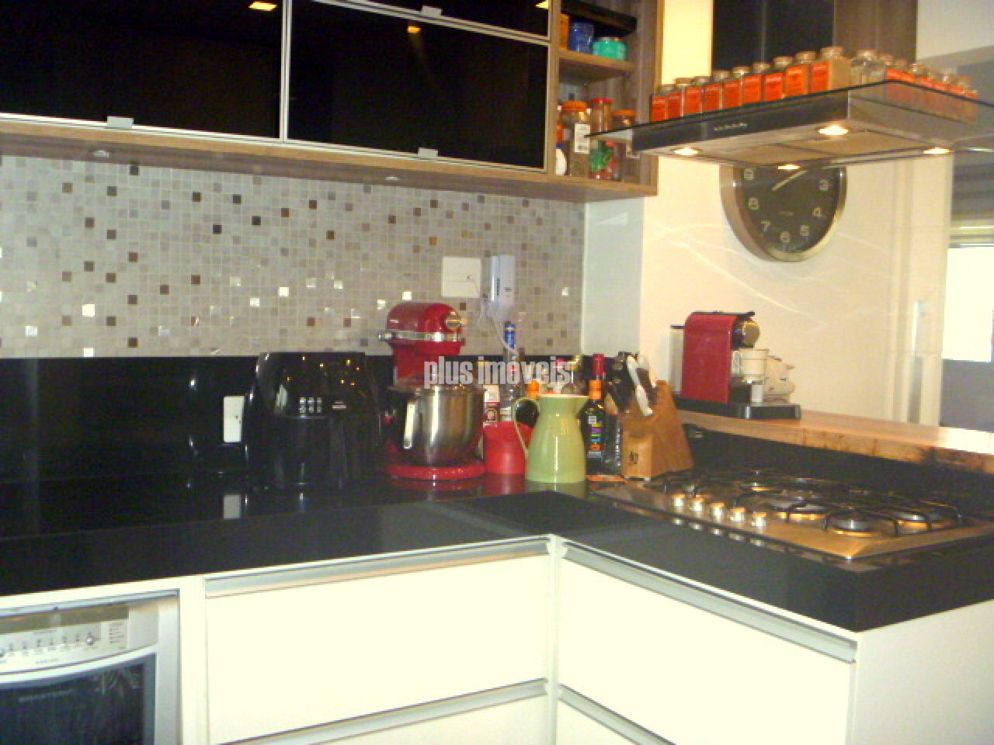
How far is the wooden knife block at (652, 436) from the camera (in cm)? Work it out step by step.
Edge pixels: (657, 382), (657, 477)
True size ≈ 24.4 cm
Size in the image = 477 - 382 = 95 px
Focal length ≈ 1010 px
Depth = focal length · true size / size in the image = 1010 · 24.4 / 95 = 259.4 cm
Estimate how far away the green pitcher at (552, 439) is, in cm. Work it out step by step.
Edge pixels: (556, 393), (556, 485)
True size ≈ 22.4 cm
Size in the image = 485 - 393 = 92 px
Depth = focal length · true size / size in the image = 1010 · 22.4 / 92 = 245.9 cm
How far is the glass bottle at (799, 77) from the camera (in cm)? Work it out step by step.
Edge pixels: (802, 52), (795, 96)
True size ≈ 8.0 cm
Size in the image = √((802 - 795)² + (96 - 52)²) = 45 px
Depth = focal length · true size / size in the image = 1010 · 8.0 / 45 = 179.6 cm
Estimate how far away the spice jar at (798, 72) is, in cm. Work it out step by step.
Edge pixels: (802, 52), (795, 96)
True size ≈ 8.1 cm
Size in the image = √((802 - 795)² + (96 - 52)²) = 45 px
Depth = focal length · true size / size in the image = 1010 · 8.1 / 45 = 181.8 cm
